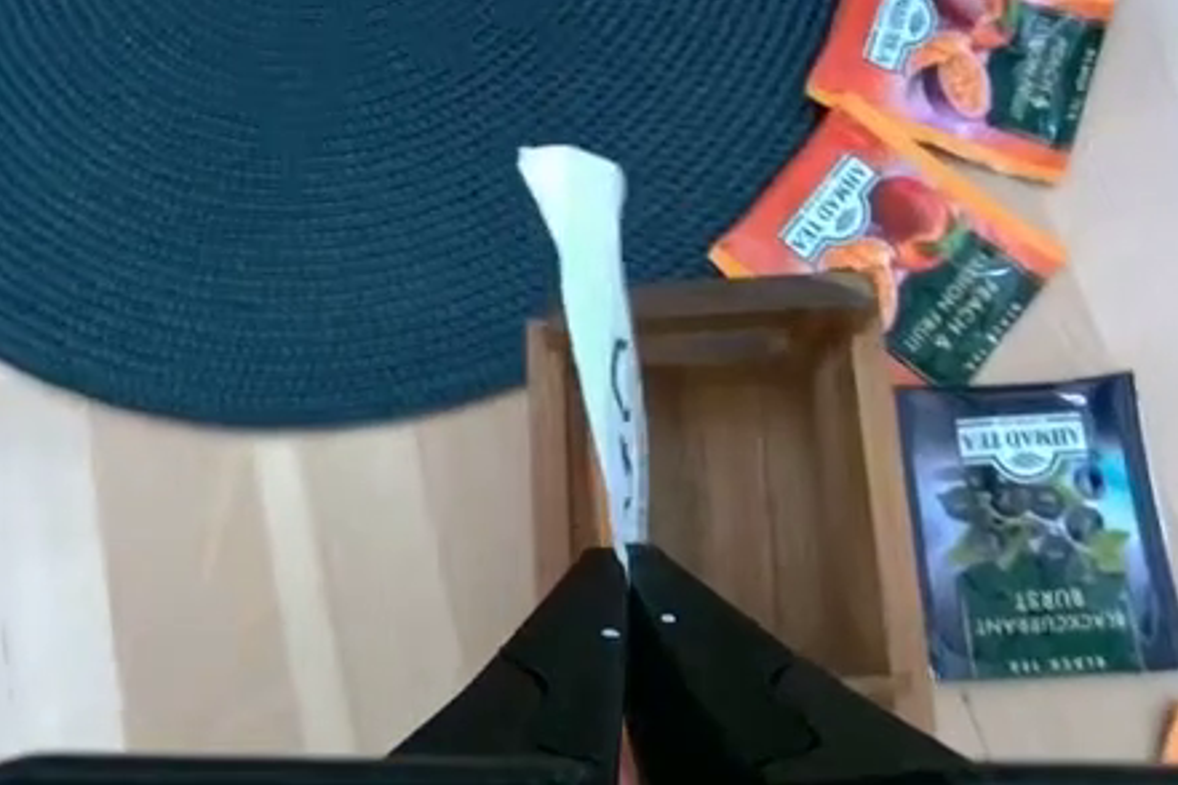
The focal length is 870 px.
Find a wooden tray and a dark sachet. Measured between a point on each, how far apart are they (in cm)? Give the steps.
Wooden tray: at (778, 471), depth ≈ 22.5 cm
Dark sachet: at (1051, 596), depth ≈ 21.5 cm
Gap across the image ≈ 7.3 cm
Depth gap = 22.5 - 21.5 = 1.0 cm
Distance = √(gap across the image² + depth gap²) = √(7.3² + 1.0²) = 7.4 cm
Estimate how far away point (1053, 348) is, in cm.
23.3
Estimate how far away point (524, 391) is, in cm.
24.4
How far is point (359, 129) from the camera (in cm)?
26.4
